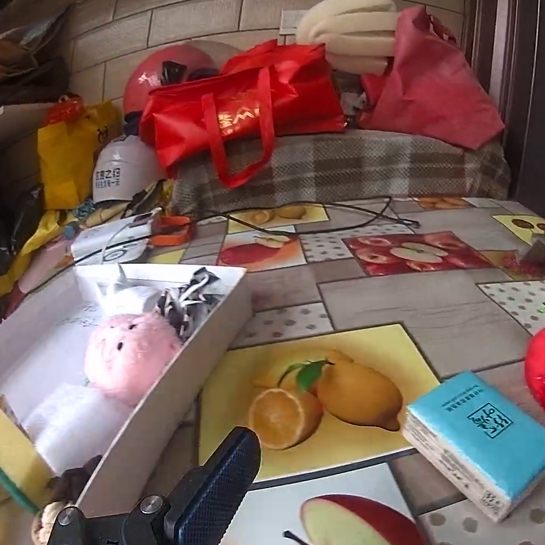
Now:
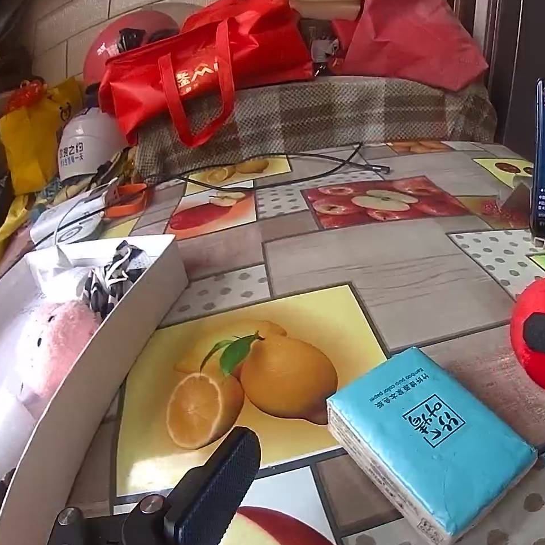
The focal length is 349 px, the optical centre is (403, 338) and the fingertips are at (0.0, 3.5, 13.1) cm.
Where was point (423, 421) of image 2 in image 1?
[482, 420]
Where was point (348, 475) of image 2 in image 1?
[420, 468]
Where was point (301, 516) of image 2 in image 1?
[383, 500]
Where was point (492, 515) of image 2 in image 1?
[530, 498]
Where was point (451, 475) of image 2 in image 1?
[507, 458]
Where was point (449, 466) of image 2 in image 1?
[505, 451]
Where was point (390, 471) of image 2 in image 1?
[461, 457]
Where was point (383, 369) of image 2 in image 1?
[446, 386]
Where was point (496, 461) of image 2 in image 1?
[535, 451]
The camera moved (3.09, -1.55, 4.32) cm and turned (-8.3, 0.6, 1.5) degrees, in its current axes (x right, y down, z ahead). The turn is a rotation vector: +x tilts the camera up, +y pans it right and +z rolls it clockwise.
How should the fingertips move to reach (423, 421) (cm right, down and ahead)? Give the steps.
In image 1: (482, 420)
Lens distortion: small
With the camera's turn undone = (482, 420) rotated by (8.3, -0.6, -1.5) degrees = (478, 366)
Parallax in x = 478 - 423 = 55 px
Pixels from centre = 478 - 403 = 75 px
Depth = (focal length * move right - pixels from centre * move ahead) / parallax = (349 * 3.09 - 75 * 4.32) / 55 = (1078.41 - 324) / 55 = 754.41 / 55 = 13.7 cm
Right of the camera = (x - centre x) * depth / focal length = (423 - 403) * 13.7 / 349 = 0.8 cm
Down from the camera = (y - centre y) * depth / focal length = (421 - 338) * 13.7 / 349 = 3.3 cm
Offset = (right, down, depth) - fingertips = (0.8, 3.3, 13.7) - (0.0, 3.5, 13.1) = (0.8, -0.2, 0.6) cm
Between the fingers? maybe
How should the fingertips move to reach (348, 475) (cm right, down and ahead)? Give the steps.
In image 1: (420, 468)
Lens distortion: small
With the camera's turn undone = (420, 468) rotated by (8.3, -0.6, -1.5) degrees = (418, 413)
Parallax in x = 418 - 348 = 70 px
Pixels from centre = 418 - 403 = 15 px
Depth = (focal length * move right - pixels from centre * move ahead) / parallax = (349 * 3.09 - 15 * 4.32) / 70 = (1078.41 - 64.8) / 70 = 1013.61 / 70 = 14.5 cm
Right of the camera ≈ -2.5 cm
Down from the camera ≈ 6.1 cm
Offset = (right, down, depth) - fingertips = (-2.5, 6.1, 14.5) - (0.0, 3.5, 13.1) = (-2.5, 2.6, 1.4) cm
Between the fingers? no
